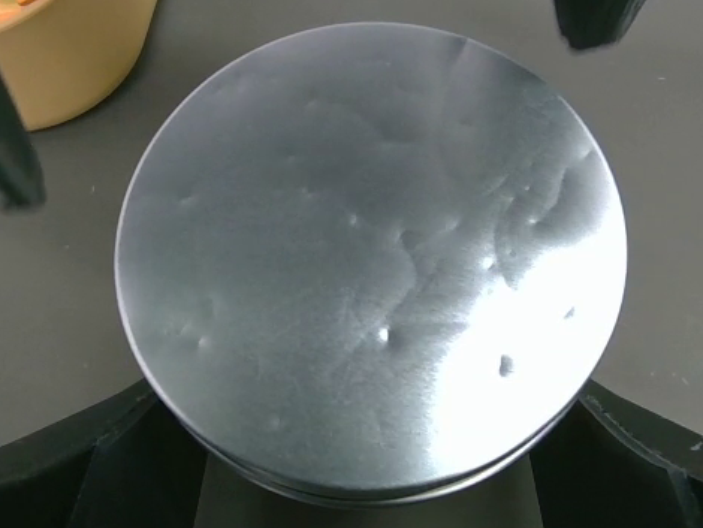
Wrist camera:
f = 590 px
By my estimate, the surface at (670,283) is 6 in from the camera.
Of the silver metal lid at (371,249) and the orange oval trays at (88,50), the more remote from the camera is the orange oval trays.
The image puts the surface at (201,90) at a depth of 4 in.
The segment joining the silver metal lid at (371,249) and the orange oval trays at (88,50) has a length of 5 in.
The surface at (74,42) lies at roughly 6 in from the camera.
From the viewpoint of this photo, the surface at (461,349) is 3 in away.
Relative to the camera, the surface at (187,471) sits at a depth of 5 in.
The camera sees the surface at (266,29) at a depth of 8 in.
